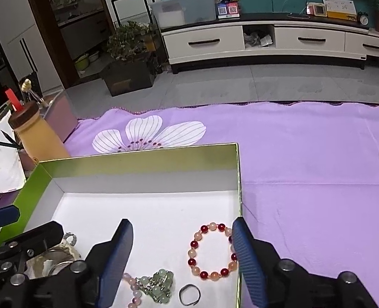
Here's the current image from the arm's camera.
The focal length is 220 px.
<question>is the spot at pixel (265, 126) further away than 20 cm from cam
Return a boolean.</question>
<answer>true</answer>
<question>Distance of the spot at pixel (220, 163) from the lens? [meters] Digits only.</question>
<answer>0.232</answer>
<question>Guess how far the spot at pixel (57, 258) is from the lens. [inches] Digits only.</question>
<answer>7.8</answer>
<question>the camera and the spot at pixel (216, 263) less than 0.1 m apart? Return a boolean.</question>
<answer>false</answer>
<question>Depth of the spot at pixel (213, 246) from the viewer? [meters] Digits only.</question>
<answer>0.212</answer>
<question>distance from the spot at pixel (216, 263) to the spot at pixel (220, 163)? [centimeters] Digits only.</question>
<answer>10.2</answer>
